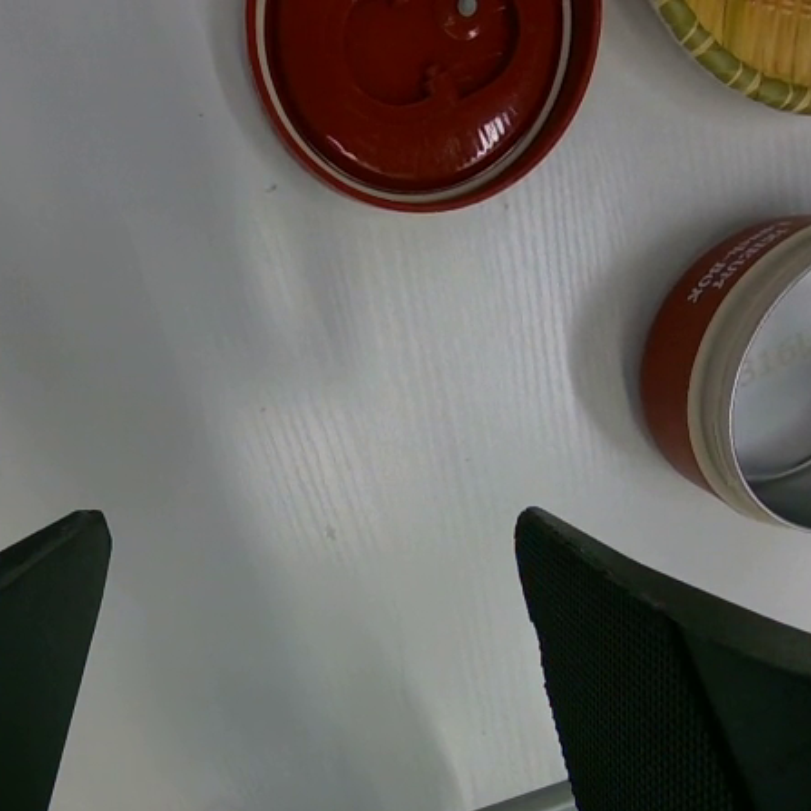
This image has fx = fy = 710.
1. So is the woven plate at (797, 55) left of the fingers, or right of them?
right
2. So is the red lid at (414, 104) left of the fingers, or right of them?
right
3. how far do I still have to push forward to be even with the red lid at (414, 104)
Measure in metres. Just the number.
0.161
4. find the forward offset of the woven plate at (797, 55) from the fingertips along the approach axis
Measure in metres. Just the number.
0.179
